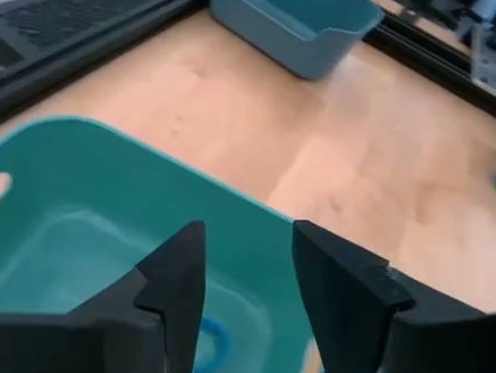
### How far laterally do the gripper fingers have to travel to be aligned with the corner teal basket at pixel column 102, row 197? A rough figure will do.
left 7 centimeters

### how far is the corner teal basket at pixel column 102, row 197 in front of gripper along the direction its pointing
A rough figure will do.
8 centimeters

